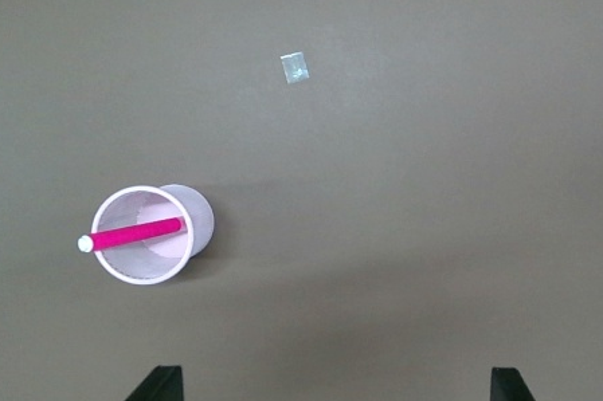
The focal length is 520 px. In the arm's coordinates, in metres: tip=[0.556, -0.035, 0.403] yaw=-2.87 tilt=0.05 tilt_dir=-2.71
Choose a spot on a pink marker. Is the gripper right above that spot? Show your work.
Pink marker: pixel (113, 238)
Going straight down, the gripper lands at: (344, 210)
Offset right in the picture ≈ -0.206 m
Offset up in the picture ≈ -0.006 m
Picture right, in the arm's axes = (cos(yaw), sin(yaw)) = (cos(-2.87), sin(-2.87)) = (-0.963, -0.268)
Picture up, in the arm's axes = (-sin(yaw), cos(yaw)) = (0.268, -0.963)
Move = offset right * picture right + offset up * picture up = -0.206 * (-0.963, -0.268) + (-0.006) * (0.268, -0.963) = (0.197, 0.061) m
New position = tip + move = (0.556, -0.035) + (0.197, 0.061) = (0.753, 0.026) m
Distance to move = sqrt(0.197^2 + 0.061^2) = 0.206 m
Lined up (within 0.02 m)? 0.206 >= 0.02, so no
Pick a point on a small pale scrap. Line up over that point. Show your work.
Small pale scrap: pixel (294, 66)
Going straight down, the gripper lands at: (344, 210)
Offset right in the picture ≈ -0.049 m
Offset up in the picture ≈ 0.157 m
Picture right, in the arm's axes = (cos(yaw), sin(yaw)) = (cos(-2.87), sin(-2.87)) = (-0.963, -0.268)
Picture up, in the arm's axes = (-sin(yaw), cos(yaw)) = (0.268, -0.963)
Move = offset right * picture right + offset up * picture up = -0.049 * (-0.963, -0.268) + 0.157 * (0.268, -0.963) = (0.089, -0.138) m
New position = tip + move = (0.556, -0.035) + (0.089, -0.138) = (0.645, -0.173) m
Distance to move = sqrt(0.089^2 + (-0.138)^2) = 0.164 m
Lined up to begin with (within 0.02 m)? 0.164 >= 0.02, so no
